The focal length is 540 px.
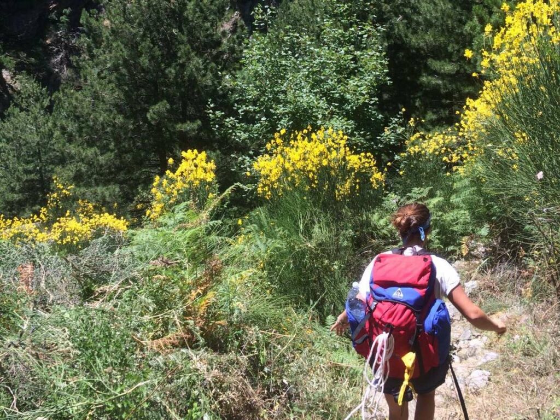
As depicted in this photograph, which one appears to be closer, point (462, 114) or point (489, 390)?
point (489, 390)

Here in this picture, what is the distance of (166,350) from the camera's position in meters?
3.15

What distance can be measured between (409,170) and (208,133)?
4.50 metres

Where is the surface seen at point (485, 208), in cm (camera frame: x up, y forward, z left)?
(2, 592, -227)

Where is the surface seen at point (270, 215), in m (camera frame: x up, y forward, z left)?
(-0.06, 5.96, 0.11)

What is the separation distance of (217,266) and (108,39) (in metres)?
8.34

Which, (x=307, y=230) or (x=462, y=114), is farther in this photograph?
(x=462, y=114)

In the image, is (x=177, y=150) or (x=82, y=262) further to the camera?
(x=177, y=150)

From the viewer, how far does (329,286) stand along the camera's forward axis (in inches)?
205

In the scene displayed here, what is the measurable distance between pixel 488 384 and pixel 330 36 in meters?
7.22

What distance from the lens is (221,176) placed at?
10.1 meters

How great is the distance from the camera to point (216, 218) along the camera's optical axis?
22.8 ft

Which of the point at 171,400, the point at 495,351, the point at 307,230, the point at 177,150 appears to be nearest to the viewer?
the point at 171,400

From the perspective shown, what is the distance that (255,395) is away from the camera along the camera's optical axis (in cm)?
327

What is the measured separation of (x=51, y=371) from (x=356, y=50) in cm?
878

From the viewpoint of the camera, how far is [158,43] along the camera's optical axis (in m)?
10.7

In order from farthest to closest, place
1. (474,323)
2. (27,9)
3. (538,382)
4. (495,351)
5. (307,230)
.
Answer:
(27,9) > (307,230) > (495,351) > (538,382) > (474,323)

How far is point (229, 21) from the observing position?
11531 millimetres

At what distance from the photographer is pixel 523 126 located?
4402mm

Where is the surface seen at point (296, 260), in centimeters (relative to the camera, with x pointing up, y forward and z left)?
(-48, 515, -16)

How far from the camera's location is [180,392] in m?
3.02

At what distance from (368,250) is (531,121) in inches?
89.4

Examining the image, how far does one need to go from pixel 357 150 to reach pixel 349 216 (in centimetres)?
259
